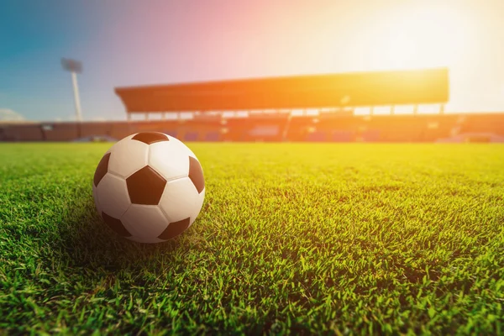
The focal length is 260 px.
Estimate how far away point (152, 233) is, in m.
0.51
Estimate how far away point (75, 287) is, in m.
0.49
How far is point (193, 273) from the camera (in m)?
0.50
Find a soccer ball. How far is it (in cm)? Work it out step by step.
Pixel: (149, 187)
Edge pixels: (93, 193), (204, 181)
Size in the image = sqrt((204 - 93)^2 + (193 - 181)^2) = 112 px
True size: about 22.0 cm
Distance from the camera = focal length * true size / size in the image = 260 * 22.0 / 112 = 51.1 cm
